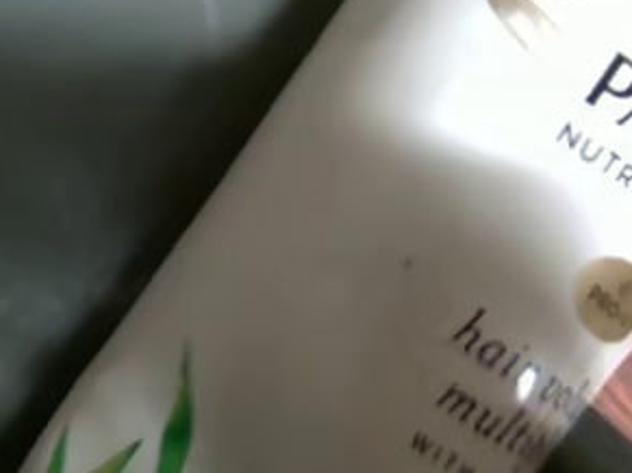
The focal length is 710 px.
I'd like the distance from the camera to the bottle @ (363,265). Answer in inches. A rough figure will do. Its depth is about 3 in.
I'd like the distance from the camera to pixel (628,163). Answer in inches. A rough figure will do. Its depth is about 3 in.
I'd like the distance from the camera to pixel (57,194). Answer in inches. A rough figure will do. Its depth is about 4 in.
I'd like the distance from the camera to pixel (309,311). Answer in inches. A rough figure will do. Its depth is about 3 in.
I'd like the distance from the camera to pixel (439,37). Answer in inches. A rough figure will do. Its depth is about 3 in.
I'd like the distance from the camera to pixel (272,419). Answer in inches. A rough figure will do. Its depth is about 3 in.
